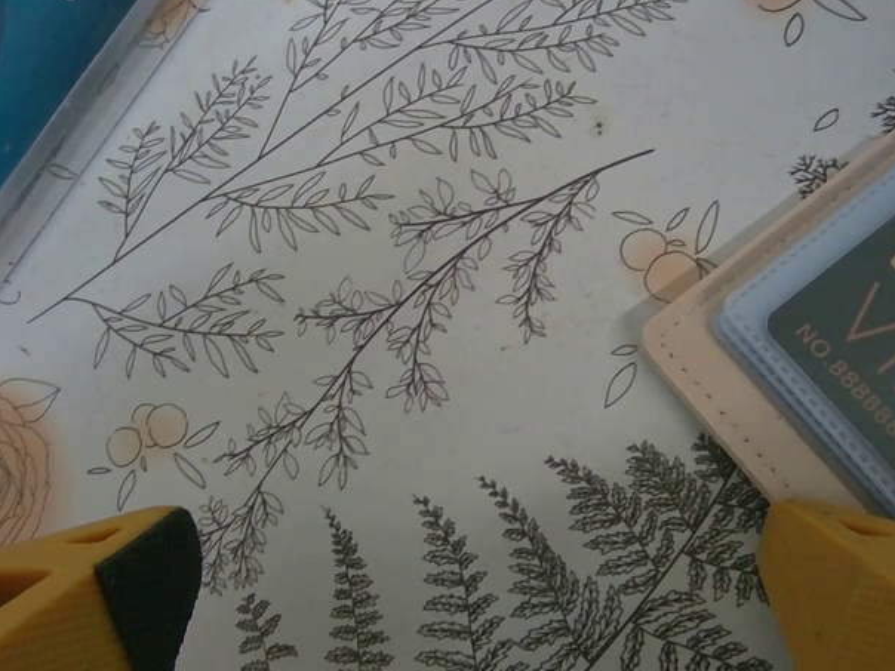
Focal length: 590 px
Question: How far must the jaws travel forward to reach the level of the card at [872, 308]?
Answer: about 1.5 centimetres

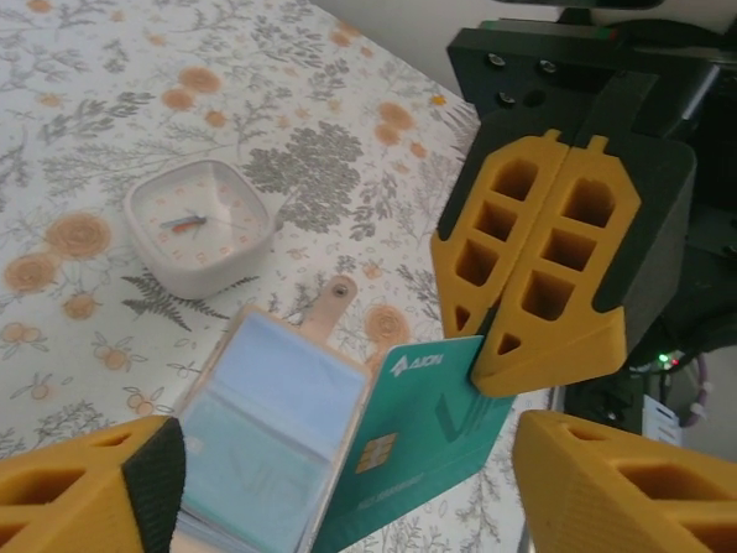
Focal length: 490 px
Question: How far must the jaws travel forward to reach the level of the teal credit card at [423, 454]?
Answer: about 1.8 centimetres

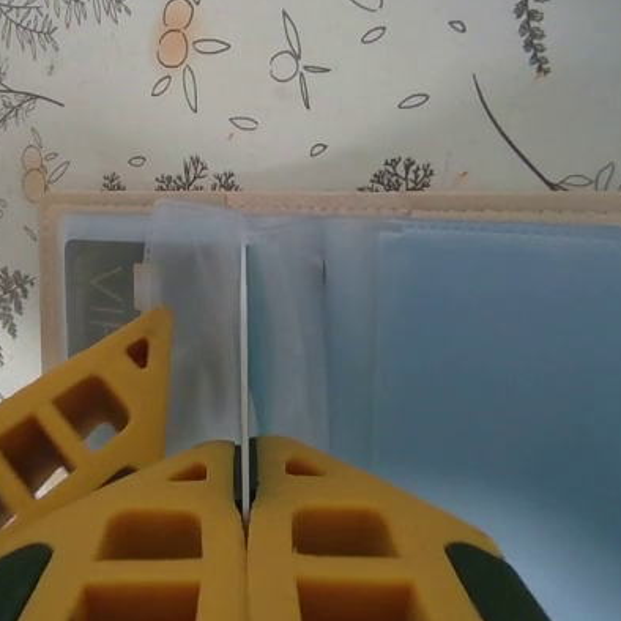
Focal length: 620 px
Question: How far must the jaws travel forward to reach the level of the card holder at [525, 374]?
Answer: about 1.6 centimetres

